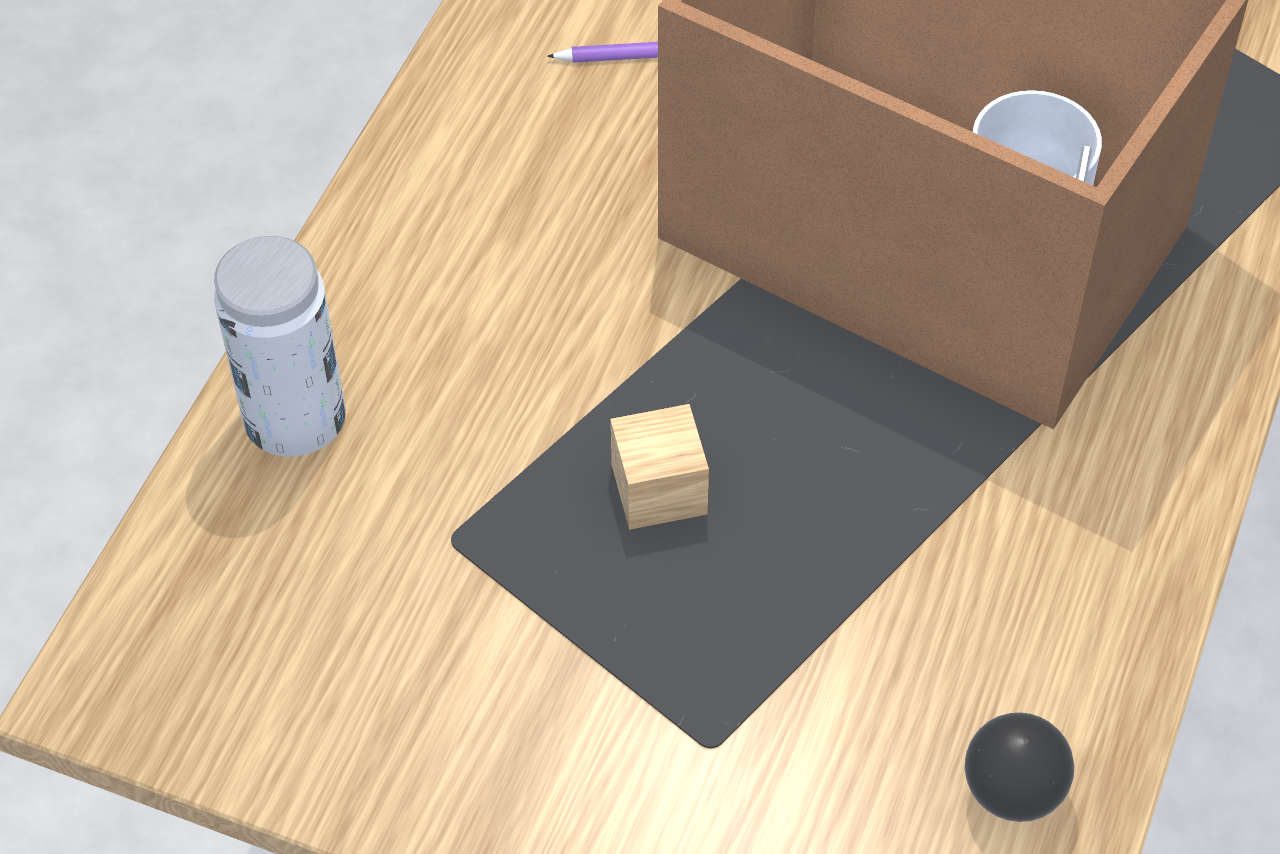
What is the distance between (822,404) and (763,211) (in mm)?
130

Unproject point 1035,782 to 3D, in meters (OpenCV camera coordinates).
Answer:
(0.221, 0.199, 1.366)

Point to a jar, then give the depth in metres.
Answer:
(279, 345), 1.461 metres

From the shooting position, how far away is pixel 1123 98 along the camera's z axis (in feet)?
5.238

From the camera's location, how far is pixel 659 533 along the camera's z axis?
1.524m

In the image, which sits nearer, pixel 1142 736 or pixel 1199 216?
pixel 1142 736

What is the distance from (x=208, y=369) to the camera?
249.4cm

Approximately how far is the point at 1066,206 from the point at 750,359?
274mm

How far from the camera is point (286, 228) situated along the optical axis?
2602 millimetres

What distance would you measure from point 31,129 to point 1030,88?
140.5cm

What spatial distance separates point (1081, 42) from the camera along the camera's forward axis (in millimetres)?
1581

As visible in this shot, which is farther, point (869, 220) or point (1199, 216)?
point (1199, 216)

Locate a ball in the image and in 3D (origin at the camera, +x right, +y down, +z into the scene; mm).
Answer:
(1019, 767), at (212, 190, 1366)

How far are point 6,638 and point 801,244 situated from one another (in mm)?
1065

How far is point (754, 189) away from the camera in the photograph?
5.126 ft

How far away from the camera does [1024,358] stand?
1.532 m

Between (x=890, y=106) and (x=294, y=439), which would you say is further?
(x=294, y=439)

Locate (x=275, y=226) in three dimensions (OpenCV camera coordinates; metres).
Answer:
(-0.389, -0.214, 2.603)

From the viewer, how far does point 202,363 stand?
249.8cm
